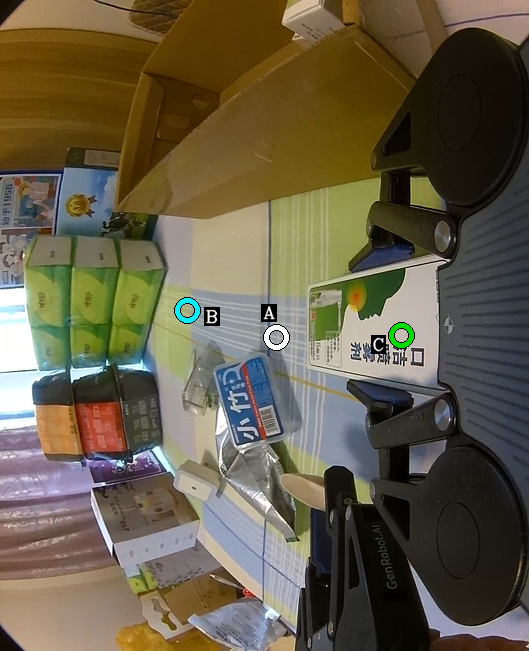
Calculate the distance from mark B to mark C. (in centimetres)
38.2 cm
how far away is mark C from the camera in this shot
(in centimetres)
11.0 cm
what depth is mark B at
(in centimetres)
44.1 cm
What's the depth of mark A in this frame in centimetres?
29.5 cm
